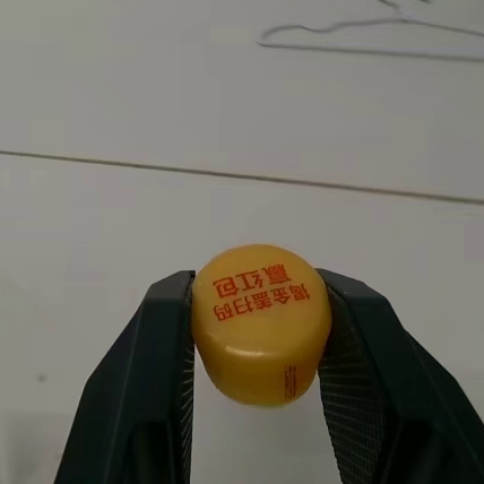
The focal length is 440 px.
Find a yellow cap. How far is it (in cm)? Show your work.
Pixel: (261, 309)
Endpoints: (258, 404), (263, 245)
Size in the image = √((263 - 258)² + (404 - 245)²) = 159 px
Actual size ≈ 3.0 cm
Depth = focal length · actual size / size in the image = 440 · 3.0 / 159 = 8.3 cm
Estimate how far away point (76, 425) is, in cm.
6.1
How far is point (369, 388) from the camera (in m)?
0.064
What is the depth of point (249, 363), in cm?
7.4
